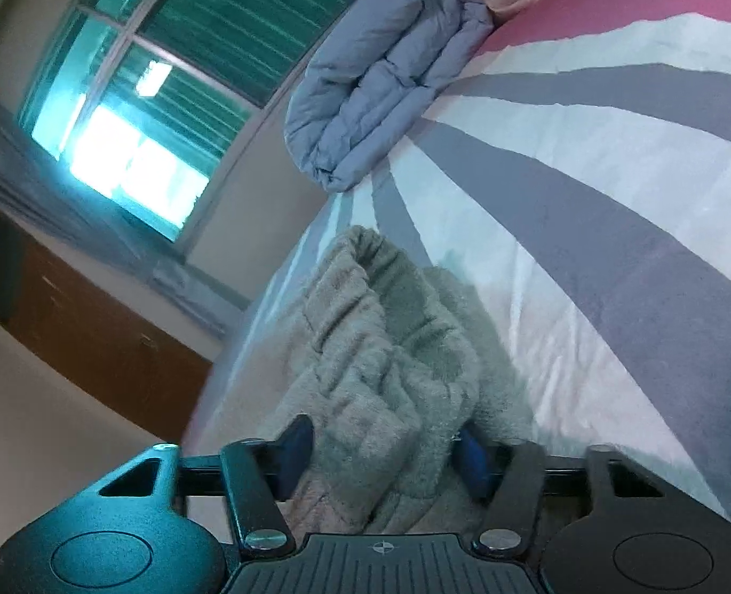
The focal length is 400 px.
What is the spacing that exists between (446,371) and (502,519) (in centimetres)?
8.5

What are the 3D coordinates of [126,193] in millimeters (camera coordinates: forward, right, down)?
(1680, -1193, -530)

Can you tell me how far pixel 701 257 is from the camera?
96 mm

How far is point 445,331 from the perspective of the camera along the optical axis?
0.512 feet

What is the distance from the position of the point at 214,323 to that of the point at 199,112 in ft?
3.150

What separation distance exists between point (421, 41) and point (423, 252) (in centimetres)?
60.8

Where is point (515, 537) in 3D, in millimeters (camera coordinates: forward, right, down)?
(52, 24, 39)

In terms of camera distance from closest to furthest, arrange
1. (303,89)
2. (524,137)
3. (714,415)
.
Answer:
(714,415) → (524,137) → (303,89)

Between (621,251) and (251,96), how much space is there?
1724 mm

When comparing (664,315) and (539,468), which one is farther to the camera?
(664,315)

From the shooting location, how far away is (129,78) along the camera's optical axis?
142.4 cm

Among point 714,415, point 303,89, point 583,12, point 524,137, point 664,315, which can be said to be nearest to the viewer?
point 714,415

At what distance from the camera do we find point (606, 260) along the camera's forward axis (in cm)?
13.7

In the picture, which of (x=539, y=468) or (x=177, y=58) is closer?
(x=539, y=468)

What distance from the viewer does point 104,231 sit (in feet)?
4.936

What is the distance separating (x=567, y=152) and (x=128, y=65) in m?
2.003

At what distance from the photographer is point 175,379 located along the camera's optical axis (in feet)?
6.418

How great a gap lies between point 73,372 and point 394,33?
2.399 metres

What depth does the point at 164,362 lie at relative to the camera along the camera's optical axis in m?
1.910

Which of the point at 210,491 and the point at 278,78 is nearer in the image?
the point at 210,491

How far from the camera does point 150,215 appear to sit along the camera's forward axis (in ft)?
5.649

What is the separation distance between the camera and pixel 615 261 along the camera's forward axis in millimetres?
132

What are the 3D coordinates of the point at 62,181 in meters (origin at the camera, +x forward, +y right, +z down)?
(1.394, -1.418, -0.566)
